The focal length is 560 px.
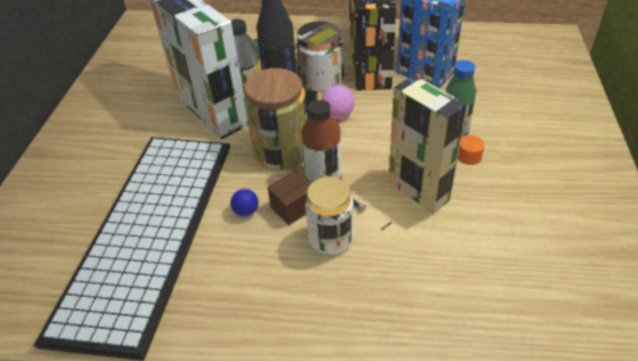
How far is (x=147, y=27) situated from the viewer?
117.5cm

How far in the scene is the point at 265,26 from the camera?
87.7 cm

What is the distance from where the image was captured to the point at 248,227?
0.795m

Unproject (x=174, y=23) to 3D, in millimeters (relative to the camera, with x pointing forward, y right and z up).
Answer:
(831, -212, 232)

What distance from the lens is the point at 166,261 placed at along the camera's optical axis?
0.741m

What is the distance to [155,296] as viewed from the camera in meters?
0.707

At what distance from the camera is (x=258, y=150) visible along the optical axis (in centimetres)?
84.5

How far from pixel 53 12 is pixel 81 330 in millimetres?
579

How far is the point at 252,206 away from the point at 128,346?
0.231 m

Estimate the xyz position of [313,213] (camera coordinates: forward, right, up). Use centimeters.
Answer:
(70.3, -0.6, -4.0)

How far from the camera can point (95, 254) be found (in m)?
0.756

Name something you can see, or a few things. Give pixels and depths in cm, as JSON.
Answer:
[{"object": "block", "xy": [289, 196], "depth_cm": 77.2}, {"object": "box", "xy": [425, 142], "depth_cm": 72.0}, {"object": "jar", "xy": [320, 55], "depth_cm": 94.0}]

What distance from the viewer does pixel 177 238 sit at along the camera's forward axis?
2.514 feet

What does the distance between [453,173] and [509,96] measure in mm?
291

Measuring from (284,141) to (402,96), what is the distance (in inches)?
7.87
